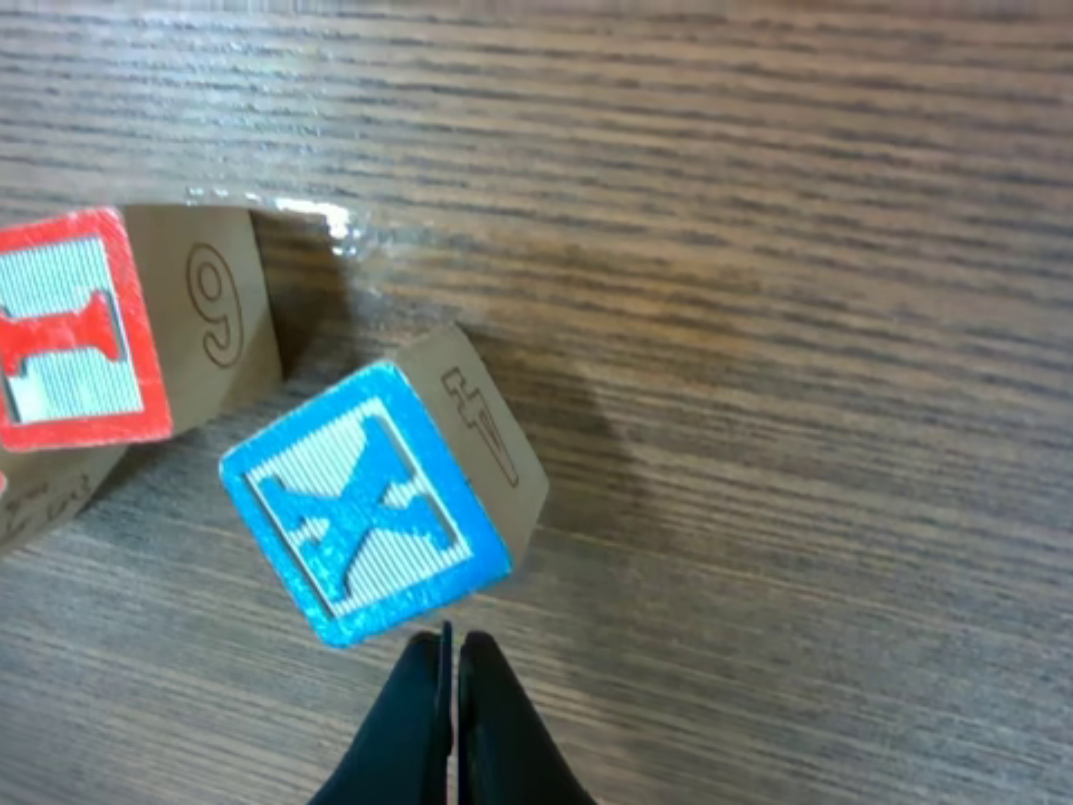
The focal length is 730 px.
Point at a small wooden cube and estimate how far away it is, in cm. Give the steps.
Location: (110, 298)
Edge pixels: (93, 211), (140, 438)
Size in the image = sqrt((140 - 93)^2 + (438 - 211)^2) = 232 px
Actual size ≈ 2.9 cm
Distance from the camera = focal length * actual size / size in the image = 730 * 2.9 / 232 = 9.1 cm
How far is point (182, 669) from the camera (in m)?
0.14
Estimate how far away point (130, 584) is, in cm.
14.1
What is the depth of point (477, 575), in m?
0.09
